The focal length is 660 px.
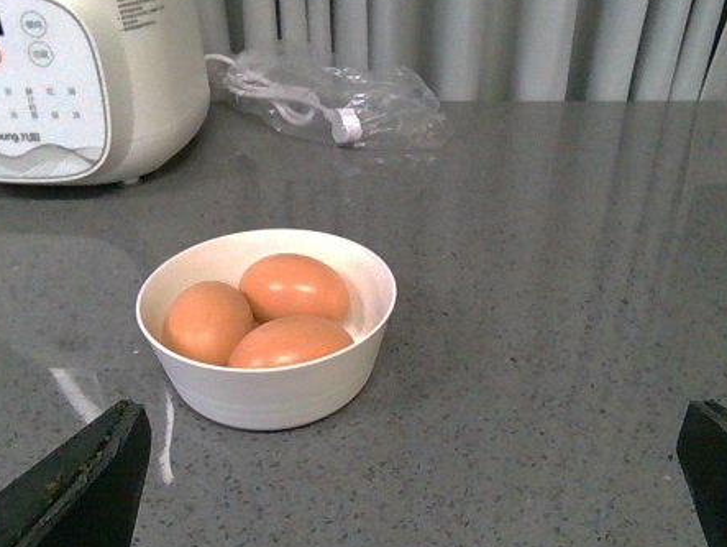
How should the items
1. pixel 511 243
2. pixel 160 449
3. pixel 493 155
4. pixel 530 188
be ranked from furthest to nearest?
pixel 493 155 → pixel 530 188 → pixel 511 243 → pixel 160 449

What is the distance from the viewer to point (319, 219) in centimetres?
47.2

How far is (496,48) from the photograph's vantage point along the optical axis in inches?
28.30

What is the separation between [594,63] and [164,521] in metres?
0.670

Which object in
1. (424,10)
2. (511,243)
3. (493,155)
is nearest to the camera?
(511,243)

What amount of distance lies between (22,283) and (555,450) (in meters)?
0.320

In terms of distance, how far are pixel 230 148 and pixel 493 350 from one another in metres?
0.356

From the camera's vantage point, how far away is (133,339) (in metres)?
0.344

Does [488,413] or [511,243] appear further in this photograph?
[511,243]

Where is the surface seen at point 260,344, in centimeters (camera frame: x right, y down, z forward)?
(-4.3, 2.9, 27.0)

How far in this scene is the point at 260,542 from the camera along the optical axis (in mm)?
238

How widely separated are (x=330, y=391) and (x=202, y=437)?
2.40 inches

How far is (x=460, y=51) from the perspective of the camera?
0.702 m

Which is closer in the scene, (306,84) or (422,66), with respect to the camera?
(306,84)

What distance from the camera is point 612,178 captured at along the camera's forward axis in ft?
1.744

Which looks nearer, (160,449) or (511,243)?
(160,449)

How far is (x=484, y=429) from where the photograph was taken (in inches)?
11.32

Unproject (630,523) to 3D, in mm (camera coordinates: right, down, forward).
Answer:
(100, 93, 245)

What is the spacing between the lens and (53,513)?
0.075m

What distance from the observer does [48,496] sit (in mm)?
76

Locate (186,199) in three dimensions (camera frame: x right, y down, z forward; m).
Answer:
(-0.136, -0.057, 0.499)

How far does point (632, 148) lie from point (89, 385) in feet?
1.620

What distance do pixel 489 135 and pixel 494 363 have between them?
1.149ft
